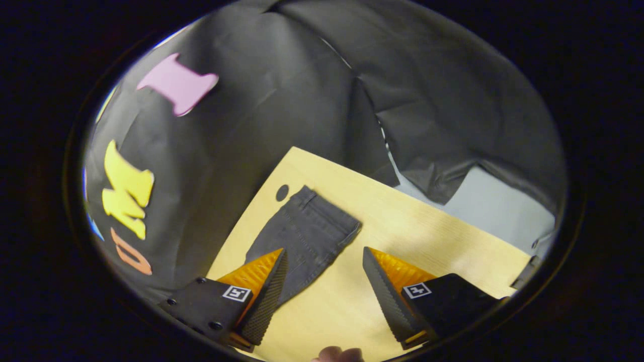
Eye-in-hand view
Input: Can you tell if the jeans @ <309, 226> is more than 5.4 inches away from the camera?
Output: Yes
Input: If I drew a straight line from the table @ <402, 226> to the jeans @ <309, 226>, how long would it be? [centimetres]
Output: 15.2 centimetres
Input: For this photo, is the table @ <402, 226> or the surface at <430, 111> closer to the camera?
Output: The table @ <402, 226>
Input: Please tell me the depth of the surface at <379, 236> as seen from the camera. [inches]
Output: 7.8 inches
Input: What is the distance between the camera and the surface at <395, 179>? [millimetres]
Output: 1003 millimetres
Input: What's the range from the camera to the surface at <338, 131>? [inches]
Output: 23.2 inches
